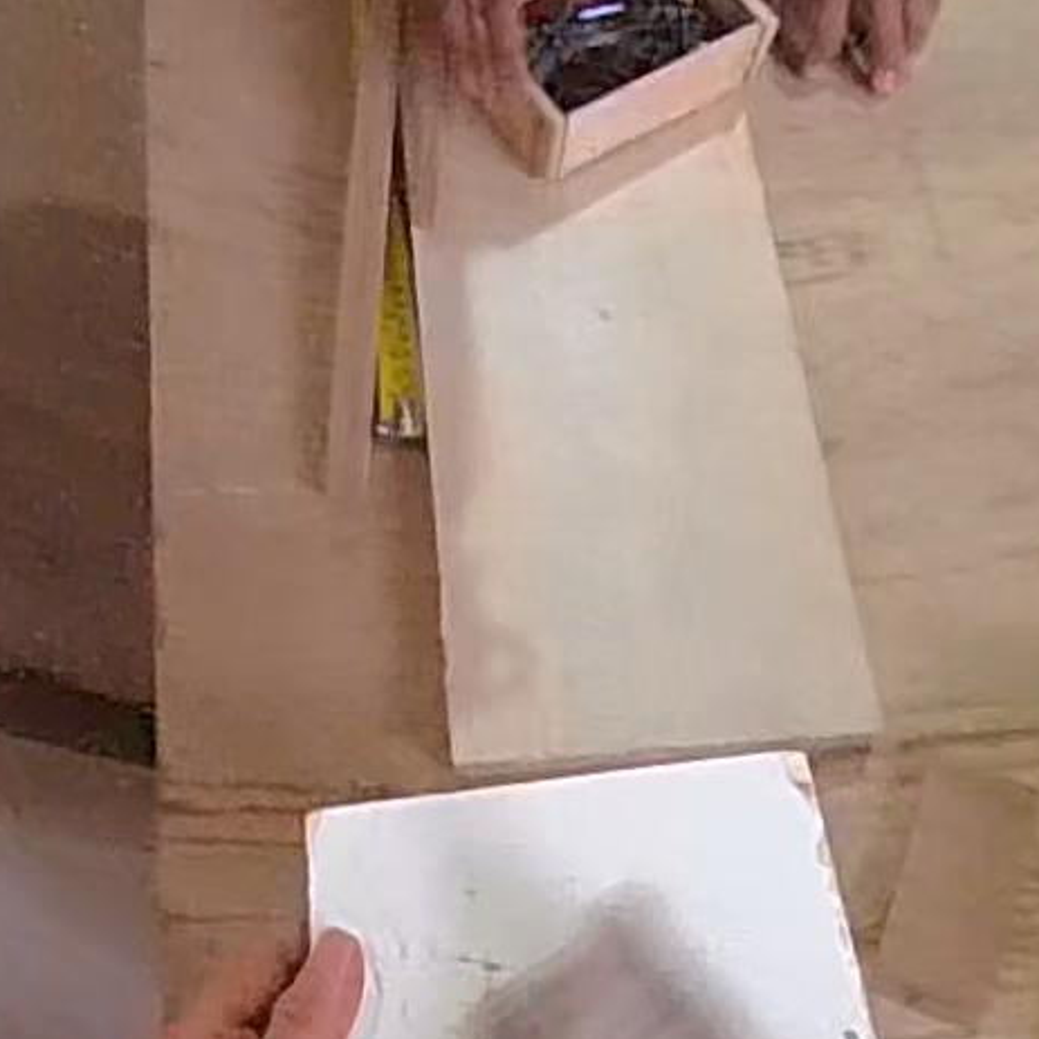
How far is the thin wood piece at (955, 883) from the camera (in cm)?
65.0
